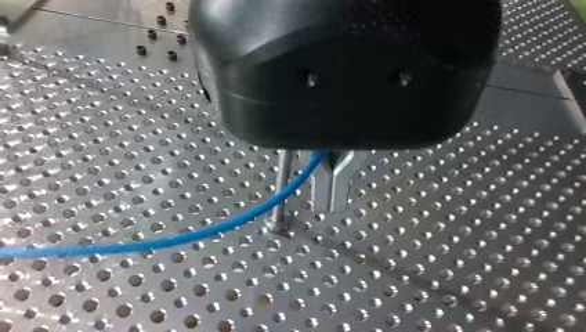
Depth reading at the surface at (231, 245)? 0.283m
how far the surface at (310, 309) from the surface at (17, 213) 0.204m
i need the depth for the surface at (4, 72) 0.372m
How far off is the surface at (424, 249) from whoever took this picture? 0.300m
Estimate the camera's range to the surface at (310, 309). 0.260m
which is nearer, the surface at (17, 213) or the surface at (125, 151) The surface at (17, 213)
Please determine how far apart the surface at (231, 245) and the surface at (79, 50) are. 0.264m
